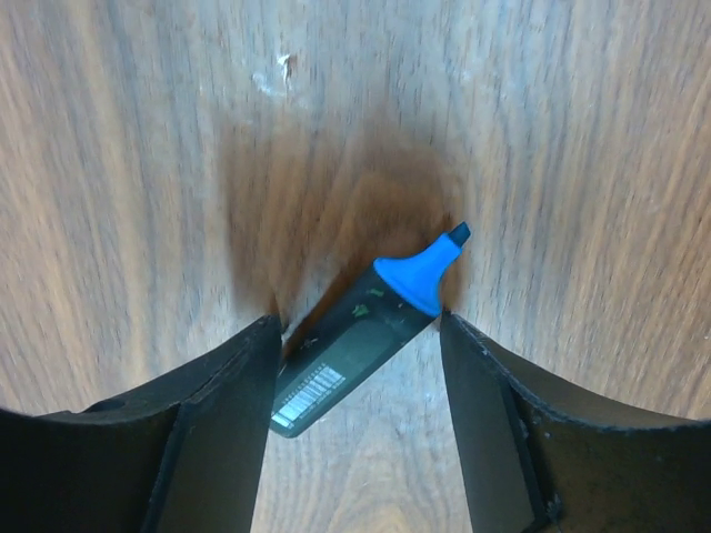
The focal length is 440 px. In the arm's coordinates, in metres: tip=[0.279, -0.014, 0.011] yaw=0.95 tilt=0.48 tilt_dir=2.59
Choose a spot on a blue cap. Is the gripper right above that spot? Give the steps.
Blue cap: at (413, 277)
Spot straight below the gripper: (360, 325)
Error right in the picture ≈ 0.017 m
Error up in the picture ≈ 0.023 m
Picture right, in the arm's axes = (cos(yaw), sin(yaw)) = (cos(0.95), sin(0.95)) = (0.582, 0.813)
Picture up, in the arm's axes = (-sin(yaw), cos(yaw)) = (-0.813, 0.582)
Move = error right · picture right + error up · picture up = 0.017 · (0.582, 0.813) + 0.023 · (-0.813, 0.582) = (-0.009, 0.027) m
Goal = tip + move = (0.279, -0.014) + (-0.009, 0.027) = (0.270, 0.013) m
Distance to move = √((-0.009)² + 0.027²) = 0.028 m
Lined up (within 0.02 m)? 0.028 ≥ 0.02, so no
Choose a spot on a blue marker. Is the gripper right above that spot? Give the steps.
Blue marker: at (391, 302)
Spot straight below the gripper: (360, 325)
Error right in the picture ≈ 0.011 m
Error up in the picture ≈ 0.016 m
Picture right, in the arm's axes = (cos(yaw), sin(yaw)) = (cos(0.95), sin(0.95)) = (0.582, 0.813)
Picture up, in the arm's axes = (-sin(yaw), cos(yaw)) = (-0.813, 0.582)
Move = error right · picture right + error up · picture up = 0.011 · (0.582, 0.813) + 0.016 · (-0.813, 0.582) = (-0.007, 0.018) m
Goal = tip + move = (0.279, -0.014) + (-0.007, 0.018) = (0.272, 0.004) m
Distance to move = √((-0.007)² + 0.018²) = 0.019 m
Lined up (within 0.02 m)? 0.019 < 0.02, so yes
